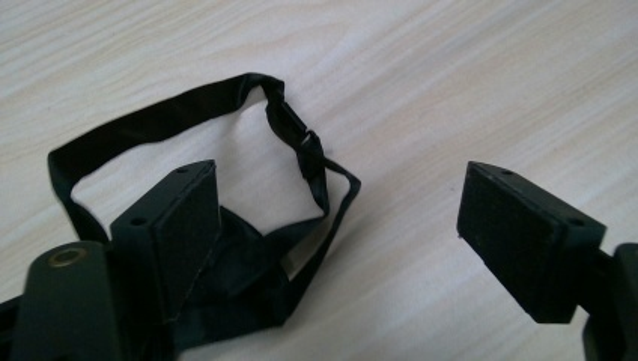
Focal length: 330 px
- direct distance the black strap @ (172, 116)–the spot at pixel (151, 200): 8.9 centimetres
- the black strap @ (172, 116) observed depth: 15.4 centimetres
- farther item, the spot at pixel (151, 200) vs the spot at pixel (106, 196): the spot at pixel (106, 196)
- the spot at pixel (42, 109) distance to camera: 15.4 centimetres
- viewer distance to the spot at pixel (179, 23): 16.2 centimetres
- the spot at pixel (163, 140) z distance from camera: 15.2 centimetres
